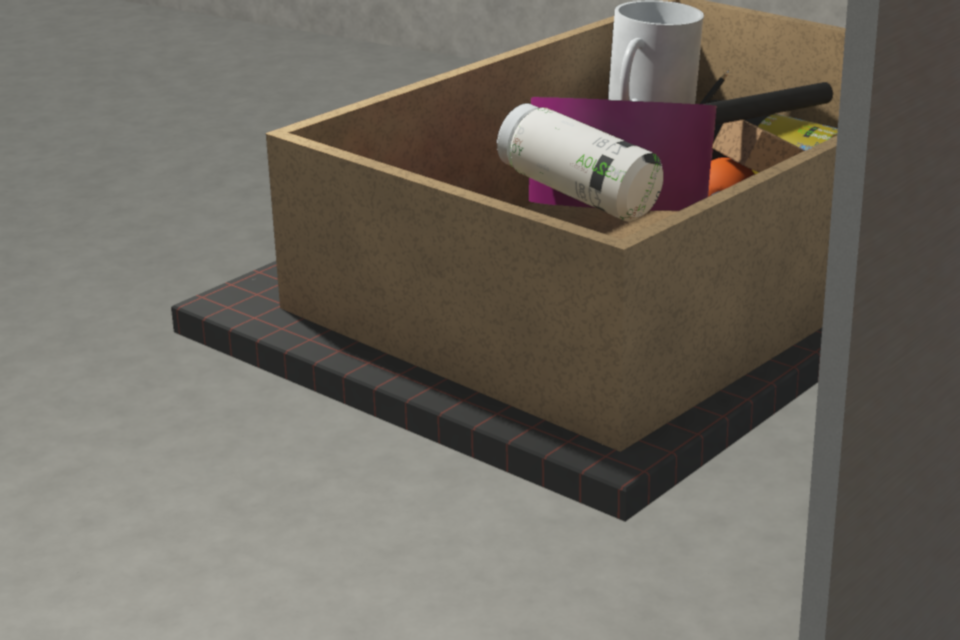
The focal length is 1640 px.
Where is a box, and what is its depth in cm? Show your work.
Position in the image: (753, 146)
Edge pixels: (749, 167), (766, 132)
Size in pixels = sqrt((766 - 749)**2 + (167 - 132)**2) = 39 px
Physical size ~ 3.7 cm
Distance from the camera = focal length * physical size / size in pixels = 1640 * 3.7 / 39 = 155.6 cm
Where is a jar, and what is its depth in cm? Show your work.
Position in the image: (581, 161)
Edge pixels: (501, 127), (658, 195)
Size in pixels = sqrt((658 - 501)**2 + (195 - 127)**2) = 171 px
Physical size ~ 15.1 cm
Distance from the camera = focal length * physical size / size in pixels = 1640 * 15.1 / 171 = 144.8 cm
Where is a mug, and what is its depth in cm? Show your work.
Position in the image: (655, 52)
Edge pixels: (612, 48), (699, 55)
Size in pixels = sqrt((699 - 612)**2 + (55 - 48)**2) = 87 px
Physical size ~ 8.8 cm
Distance from the camera = focal length * physical size / size in pixels = 1640 * 8.8 / 87 = 165.9 cm
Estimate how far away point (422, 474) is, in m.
2.79
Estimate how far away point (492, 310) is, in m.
1.32
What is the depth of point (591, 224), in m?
1.67
